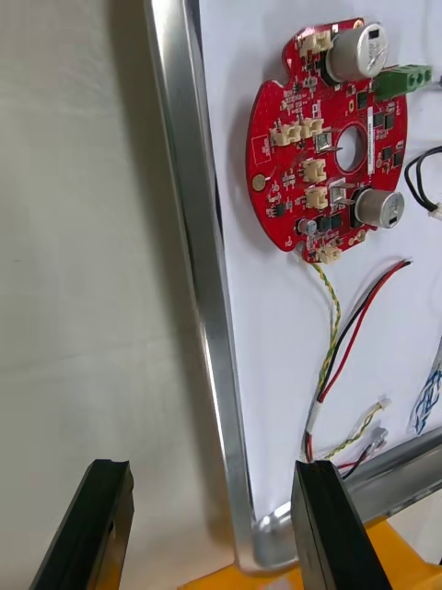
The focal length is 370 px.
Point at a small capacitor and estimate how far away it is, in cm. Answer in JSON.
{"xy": [363, 52], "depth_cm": 12.9}
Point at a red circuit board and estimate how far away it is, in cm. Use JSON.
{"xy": [280, 206], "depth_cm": 15.4}
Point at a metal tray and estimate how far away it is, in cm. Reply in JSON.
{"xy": [174, 33], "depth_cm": 10.9}
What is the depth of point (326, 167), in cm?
15.7
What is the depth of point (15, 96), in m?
0.110
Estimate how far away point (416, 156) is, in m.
0.180
